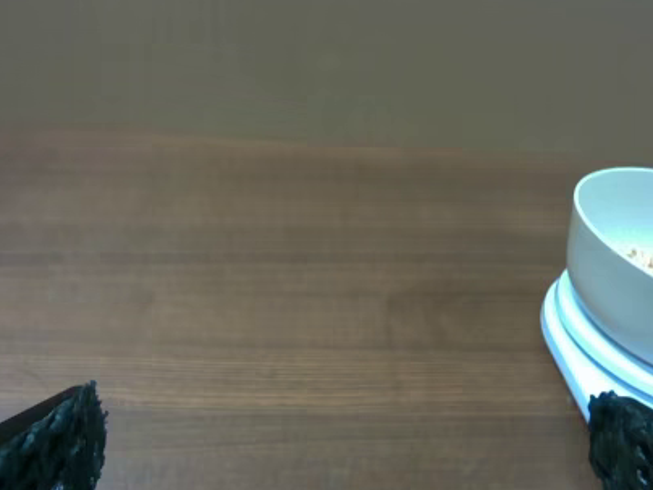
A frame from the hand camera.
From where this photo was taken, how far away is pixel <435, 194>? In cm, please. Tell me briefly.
From the lens, pixel <435, 194> is about 51.5 cm away.
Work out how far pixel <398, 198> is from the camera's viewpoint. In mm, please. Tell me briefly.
The estimated depth of pixel <398, 198> from the camera is 505 mm.
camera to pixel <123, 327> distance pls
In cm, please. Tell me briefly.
The camera is separated from pixel <123, 327> by 33.6 cm.
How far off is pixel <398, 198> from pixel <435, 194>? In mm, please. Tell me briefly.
Going straight from pixel <435, 194> to pixel <398, 198> covers 40 mm.
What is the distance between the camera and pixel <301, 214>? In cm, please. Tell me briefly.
Pixel <301, 214> lies at roughly 46.5 cm from the camera.
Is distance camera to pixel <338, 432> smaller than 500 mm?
yes
